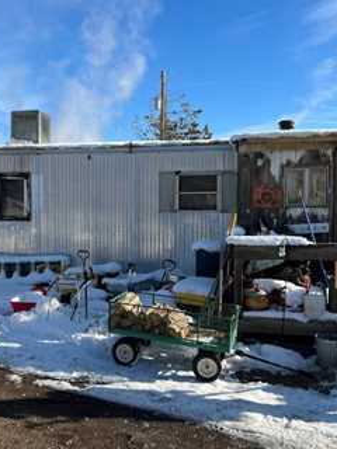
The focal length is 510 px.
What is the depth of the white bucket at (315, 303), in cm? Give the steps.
Opposite edges: (314, 288), (314, 318)
True span ≈ 36.3 cm
Span in pixels = 318 - 288 = 30 px
Distance = focal length × true span / span in pixels = 510 × 36.3 / 30 = 617.1 cm
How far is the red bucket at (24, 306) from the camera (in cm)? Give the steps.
Opposite edges: (9, 304), (36, 304)
True span ≈ 39.6 cm
Span in pixels = 36 - 9 = 27 px
Distance = focal length × true span / span in pixels = 510 × 39.6 / 27 = 748.0 cm
